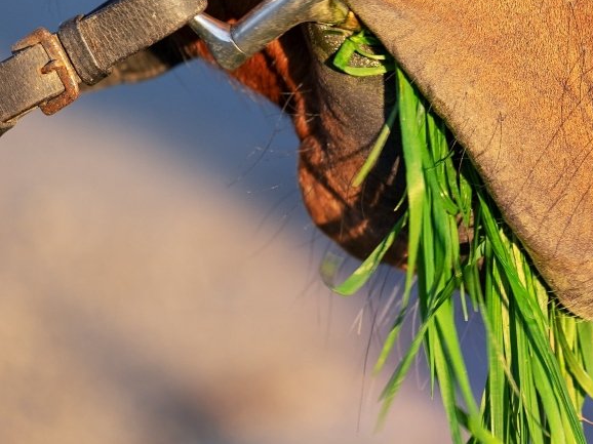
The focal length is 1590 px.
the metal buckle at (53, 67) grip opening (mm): 30
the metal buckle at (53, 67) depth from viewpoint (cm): 58.8
